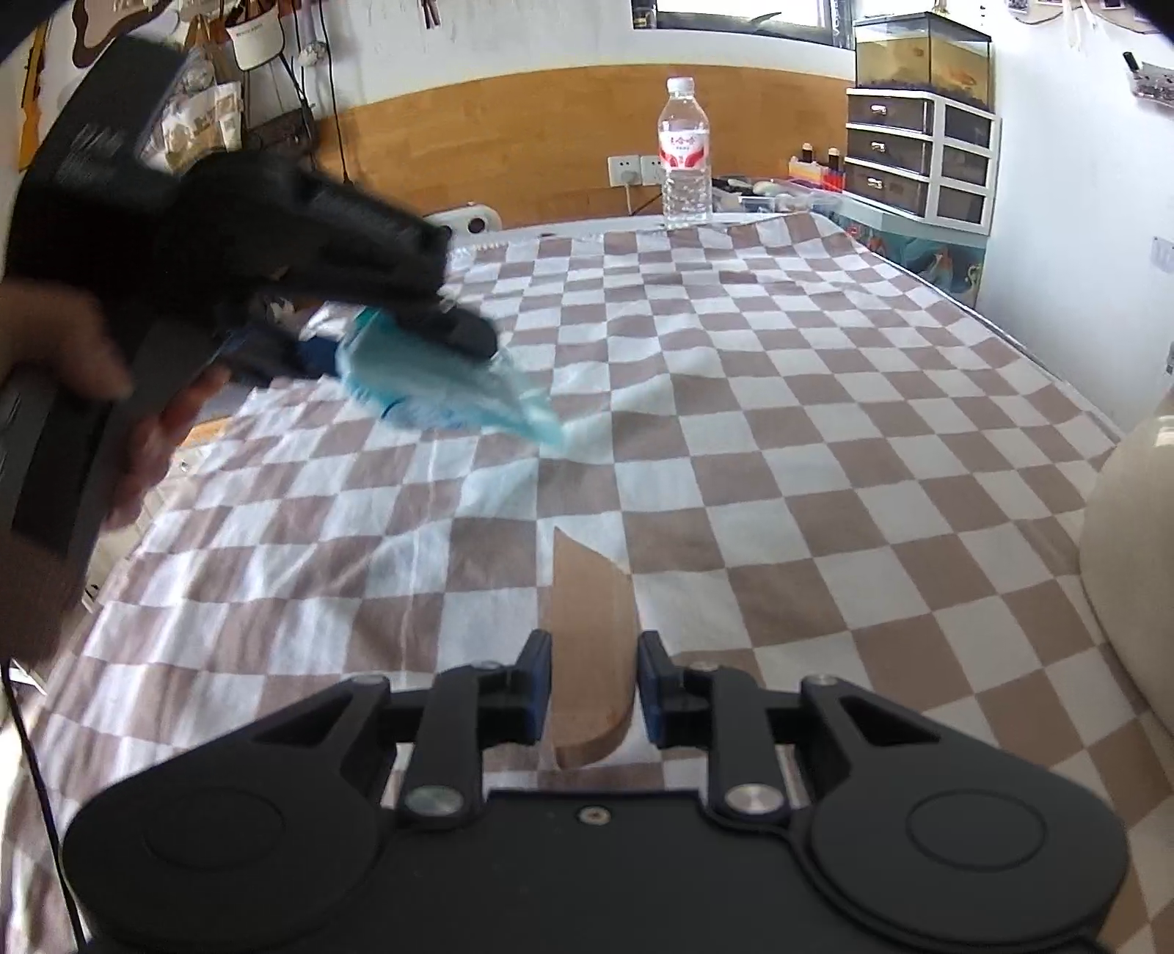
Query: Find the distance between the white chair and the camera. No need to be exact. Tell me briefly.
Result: It's 967 millimetres away.
